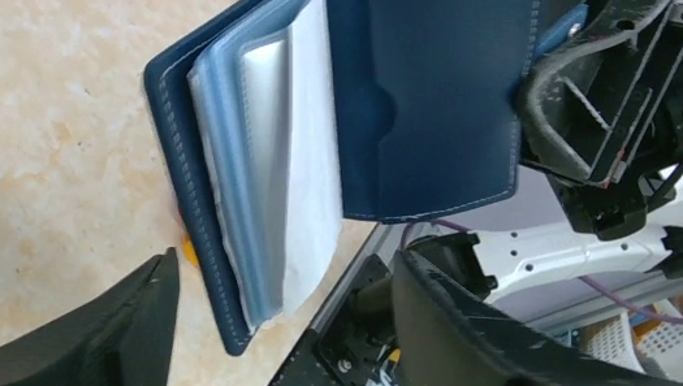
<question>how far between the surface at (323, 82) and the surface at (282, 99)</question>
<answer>0.034 m</answer>
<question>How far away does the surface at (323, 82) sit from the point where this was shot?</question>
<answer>0.183 m</answer>
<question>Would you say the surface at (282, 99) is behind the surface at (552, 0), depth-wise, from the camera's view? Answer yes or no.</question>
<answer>No</answer>
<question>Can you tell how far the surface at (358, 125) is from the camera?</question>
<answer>0.206 m</answer>
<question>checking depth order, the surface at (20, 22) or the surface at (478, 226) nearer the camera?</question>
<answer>The surface at (20, 22)</answer>
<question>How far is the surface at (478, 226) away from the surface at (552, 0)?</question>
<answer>0.647 m</answer>
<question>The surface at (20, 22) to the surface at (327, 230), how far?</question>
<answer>0.410 m</answer>
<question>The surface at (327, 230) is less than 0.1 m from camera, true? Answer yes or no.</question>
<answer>No</answer>
